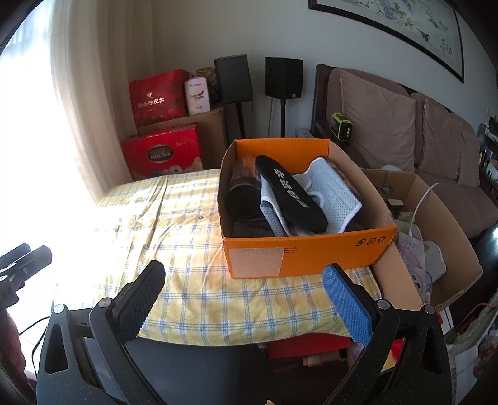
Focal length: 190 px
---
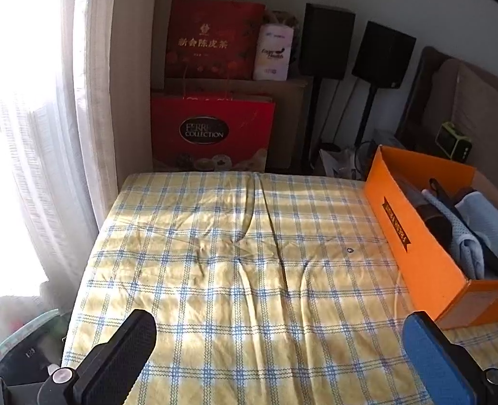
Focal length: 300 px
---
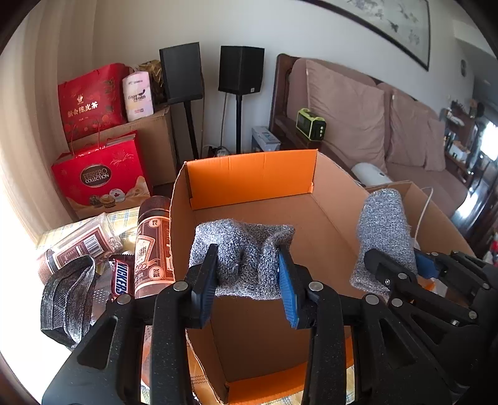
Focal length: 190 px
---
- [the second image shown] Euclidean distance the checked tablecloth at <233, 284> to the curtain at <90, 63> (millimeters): 331
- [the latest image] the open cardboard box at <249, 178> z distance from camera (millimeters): 319
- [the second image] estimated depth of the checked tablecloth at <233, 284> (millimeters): 317
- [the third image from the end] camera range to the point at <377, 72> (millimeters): 769
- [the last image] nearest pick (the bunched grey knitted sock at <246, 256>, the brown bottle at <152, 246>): bunched grey knitted sock
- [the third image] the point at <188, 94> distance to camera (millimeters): 592
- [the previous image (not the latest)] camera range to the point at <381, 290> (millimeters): 322
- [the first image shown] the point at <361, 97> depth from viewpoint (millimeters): 704
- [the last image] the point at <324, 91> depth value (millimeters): 706
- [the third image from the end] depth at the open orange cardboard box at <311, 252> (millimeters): 216
